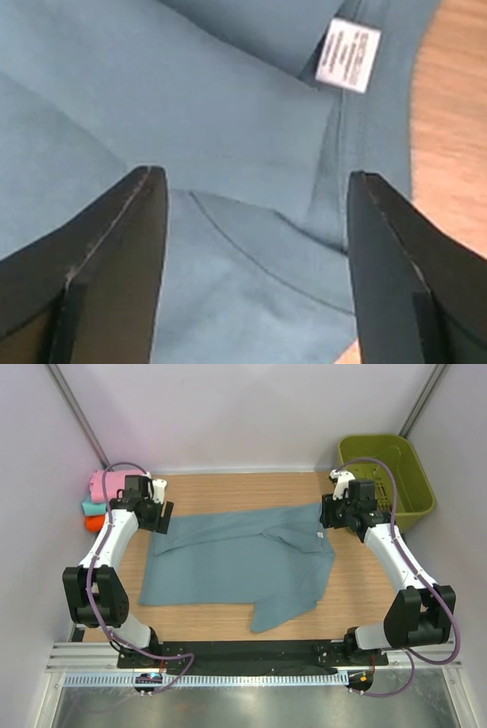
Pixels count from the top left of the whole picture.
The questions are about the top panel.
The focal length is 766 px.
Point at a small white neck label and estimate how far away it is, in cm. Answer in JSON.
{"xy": [345, 51], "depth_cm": 30.5}
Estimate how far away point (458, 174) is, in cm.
30.6
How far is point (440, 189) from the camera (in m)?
0.307
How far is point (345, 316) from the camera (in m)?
0.310
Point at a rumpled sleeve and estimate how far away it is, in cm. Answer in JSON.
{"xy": [88, 20], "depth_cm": 31.1}
